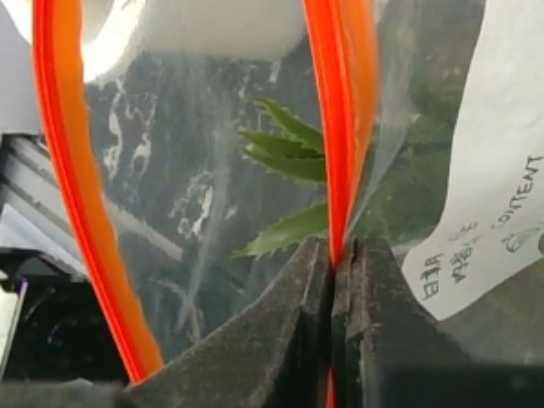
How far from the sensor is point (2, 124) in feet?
2.51

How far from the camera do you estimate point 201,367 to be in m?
0.09

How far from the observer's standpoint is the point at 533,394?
0.03 metres

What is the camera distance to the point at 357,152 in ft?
0.42

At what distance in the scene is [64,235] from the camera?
0.70 m

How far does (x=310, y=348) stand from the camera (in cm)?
11.0

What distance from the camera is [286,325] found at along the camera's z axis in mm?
102

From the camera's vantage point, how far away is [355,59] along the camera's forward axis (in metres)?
0.12

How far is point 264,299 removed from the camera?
11.4 centimetres
